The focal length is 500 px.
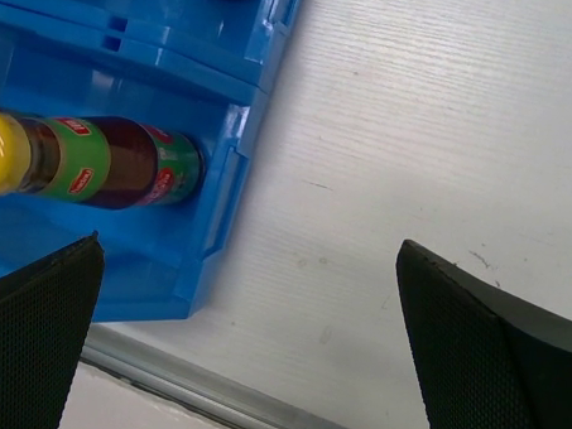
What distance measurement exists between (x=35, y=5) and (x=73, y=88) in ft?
0.405

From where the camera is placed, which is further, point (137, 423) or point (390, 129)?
point (137, 423)

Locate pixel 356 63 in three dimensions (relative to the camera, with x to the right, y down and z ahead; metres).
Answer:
(0.048, -0.104, 0.337)

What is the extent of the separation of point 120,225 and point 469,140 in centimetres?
25.8

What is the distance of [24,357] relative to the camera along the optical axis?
0.102m

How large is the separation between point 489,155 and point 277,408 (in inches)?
9.00

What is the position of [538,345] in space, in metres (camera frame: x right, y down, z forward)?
(0.037, 0.019, 0.074)

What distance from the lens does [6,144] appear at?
17.7 centimetres

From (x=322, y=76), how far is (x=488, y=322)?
27.8cm

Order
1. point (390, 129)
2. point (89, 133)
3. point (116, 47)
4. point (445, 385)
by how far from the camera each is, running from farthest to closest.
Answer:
point (390, 129), point (116, 47), point (89, 133), point (445, 385)

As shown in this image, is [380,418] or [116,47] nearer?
[116,47]

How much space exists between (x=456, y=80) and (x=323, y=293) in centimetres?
16.9

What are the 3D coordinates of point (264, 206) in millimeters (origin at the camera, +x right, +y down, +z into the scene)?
(-16, -6, 355)

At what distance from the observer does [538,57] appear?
31.5 centimetres

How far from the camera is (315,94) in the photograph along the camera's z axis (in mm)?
344

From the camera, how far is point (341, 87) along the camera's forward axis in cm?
34.0

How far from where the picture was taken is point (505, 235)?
32.5cm

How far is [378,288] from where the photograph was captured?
343mm

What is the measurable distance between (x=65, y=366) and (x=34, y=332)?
0.78 inches

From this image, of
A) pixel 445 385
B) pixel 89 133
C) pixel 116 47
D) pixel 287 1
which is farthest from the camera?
pixel 287 1

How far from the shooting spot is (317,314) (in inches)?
13.86

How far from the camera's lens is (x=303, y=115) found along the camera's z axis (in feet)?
1.137

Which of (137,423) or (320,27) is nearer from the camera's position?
(320,27)
